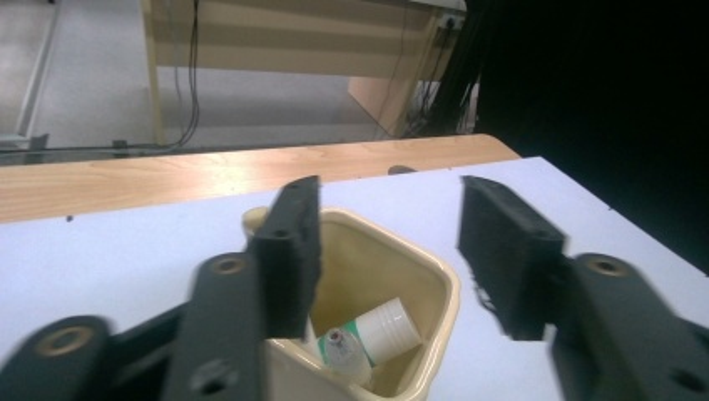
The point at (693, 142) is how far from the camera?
845 millimetres

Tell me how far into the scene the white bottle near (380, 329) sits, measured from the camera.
178 millimetres

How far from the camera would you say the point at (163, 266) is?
265 millimetres

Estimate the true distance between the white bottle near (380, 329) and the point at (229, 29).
1372 millimetres

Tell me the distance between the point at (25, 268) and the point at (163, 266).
82 millimetres

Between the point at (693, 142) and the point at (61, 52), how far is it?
2634 millimetres

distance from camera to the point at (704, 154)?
829 millimetres

